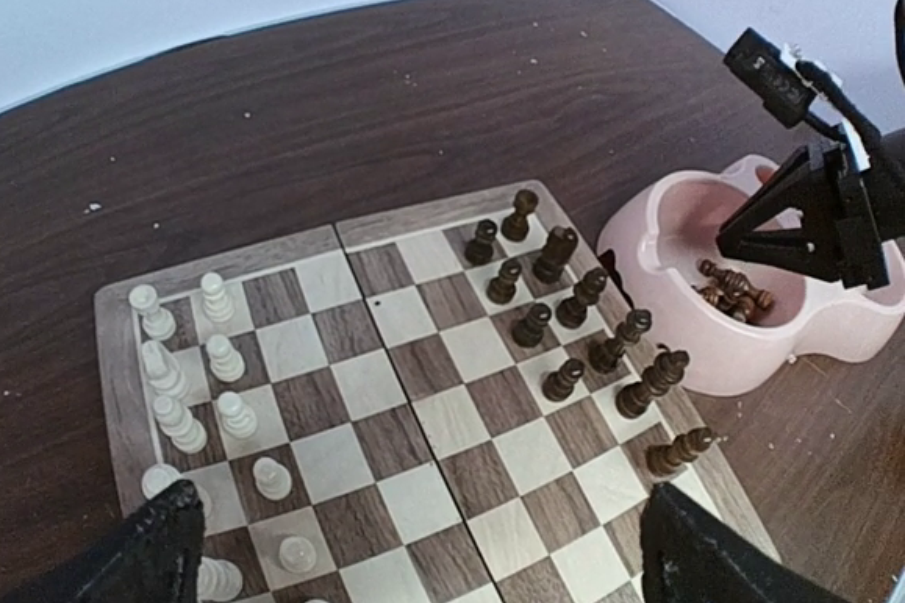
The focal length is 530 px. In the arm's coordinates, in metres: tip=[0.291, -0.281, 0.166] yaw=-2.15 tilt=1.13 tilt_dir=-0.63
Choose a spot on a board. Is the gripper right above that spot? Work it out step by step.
Board: pixel (452, 488)
Spot straight below the gripper: (386, 571)
Offset right in the image ≈ 0.028 m
Offset up in the image ≈ 0.039 m
Image right, in the arm's axes = (cos(yaw), sin(yaw)) = (cos(-2.15), sin(-2.15)) = (-0.547, -0.837)
Image up, in the arm's axes = (-sin(yaw), cos(yaw)) = (0.837, -0.547)
Move = offset right × image right + offset up × image up = 0.028 × (-0.547, -0.837) + 0.039 × (0.837, -0.547) = (0.017, -0.045) m
Goal = tip + move = (0.291, -0.281) + (0.017, -0.045) = (0.308, -0.326) m
Length of the move = √(0.017² + (-0.045)²) = 0.048 m
Lined up (within 0.02 m)? 0.048 ≥ 0.02, so no
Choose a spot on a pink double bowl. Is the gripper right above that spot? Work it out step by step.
Pink double bowl: pixel (858, 325)
Spot straight below the gripper: (386, 571)
Offset right in the image ≈ 0.334 m
Offset up in the image ≈ 0.127 m
Image right, in the arm's axes = (cos(yaw), sin(yaw)) = (cos(-2.15), sin(-2.15)) = (-0.547, -0.837)
Image up, in the arm's axes = (-sin(yaw), cos(yaw)) = (0.837, -0.547)
Move = offset right × image right + offset up × image up = 0.334 × (-0.547, -0.837) + 0.127 × (0.837, -0.547) = (-0.076, -0.349) m
Goal = tip + move = (0.291, -0.281) + (-0.076, -0.349) = (0.215, -0.630) m
Length of the move = √((-0.076)² + (-0.349)²) = 0.357 m
Lined up (within 0.02 m)? 0.357 ≥ 0.02, so no
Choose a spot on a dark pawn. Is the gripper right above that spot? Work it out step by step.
Dark pawn: pixel (572, 310)
Spot straight below the gripper: (386, 571)
Offset right in the image ≈ 0.092 m
Offset up in the image ≈ 0.130 m
Image right, in the arm's axes = (cos(yaw), sin(yaw)) = (cos(-2.15), sin(-2.15)) = (-0.547, -0.837)
Image up, in the arm's axes = (-sin(yaw), cos(yaw)) = (0.837, -0.547)
Move = offset right × image right + offset up × image up = 0.092 × (-0.547, -0.837) + 0.130 × (0.837, -0.547) = (0.058, -0.148) m
Goal = tip + move = (0.291, -0.281) + (0.058, -0.148) = (0.349, -0.429) m
Length of the move = √(0.058² + (-0.148)²) = 0.159 m
Lined up (within 0.02 m)? 0.159 ≥ 0.02, so no
